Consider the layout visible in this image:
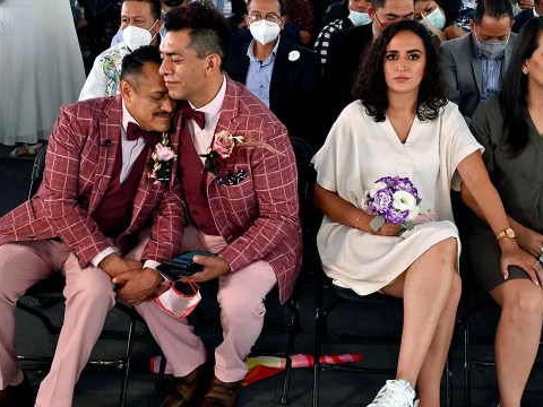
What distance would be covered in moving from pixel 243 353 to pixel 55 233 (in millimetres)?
934

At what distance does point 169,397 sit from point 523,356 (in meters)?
1.48

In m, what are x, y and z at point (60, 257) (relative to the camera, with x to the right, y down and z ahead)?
(-0.89, 0.23, 3.75)

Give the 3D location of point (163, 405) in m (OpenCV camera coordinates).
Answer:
(-0.46, 0.86, 3.74)

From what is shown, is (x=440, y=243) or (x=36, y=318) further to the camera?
(x=36, y=318)

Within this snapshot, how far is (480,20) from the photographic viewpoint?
4.84m

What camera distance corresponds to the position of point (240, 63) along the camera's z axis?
529 cm

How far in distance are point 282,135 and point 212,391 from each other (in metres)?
1.13

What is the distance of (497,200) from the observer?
379 centimetres

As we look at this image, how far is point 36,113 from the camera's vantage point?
7.20 m

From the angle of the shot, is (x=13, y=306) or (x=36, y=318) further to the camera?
(x=36, y=318)

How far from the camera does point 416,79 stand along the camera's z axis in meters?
3.88

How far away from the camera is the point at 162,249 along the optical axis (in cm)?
375

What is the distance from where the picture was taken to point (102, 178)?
3.72 m

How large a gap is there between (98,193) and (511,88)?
188 cm

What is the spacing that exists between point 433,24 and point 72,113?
320 cm

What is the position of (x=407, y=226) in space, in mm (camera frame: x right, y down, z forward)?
(566, 96, 3653)

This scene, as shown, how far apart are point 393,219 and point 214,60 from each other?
102cm

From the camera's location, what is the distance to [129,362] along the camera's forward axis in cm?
376

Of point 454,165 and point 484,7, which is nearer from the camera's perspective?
point 454,165

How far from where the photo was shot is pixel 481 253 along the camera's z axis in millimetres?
3806
